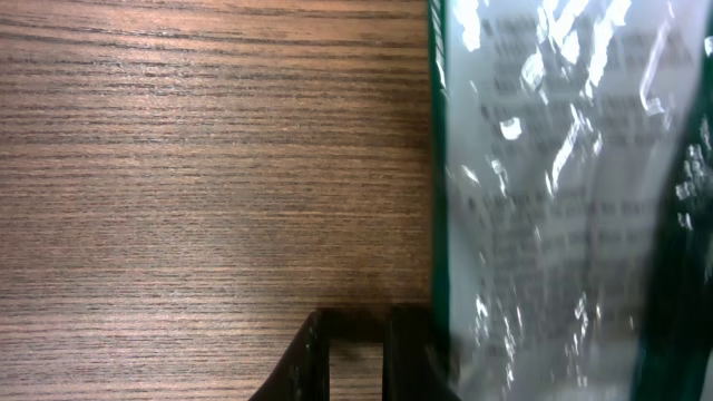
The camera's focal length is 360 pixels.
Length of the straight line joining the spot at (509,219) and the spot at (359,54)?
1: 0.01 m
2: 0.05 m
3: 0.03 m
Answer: 2
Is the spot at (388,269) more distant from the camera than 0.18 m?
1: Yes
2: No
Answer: 2
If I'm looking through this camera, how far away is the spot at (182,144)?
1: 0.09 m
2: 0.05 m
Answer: 1
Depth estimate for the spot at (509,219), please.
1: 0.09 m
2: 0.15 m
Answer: 1
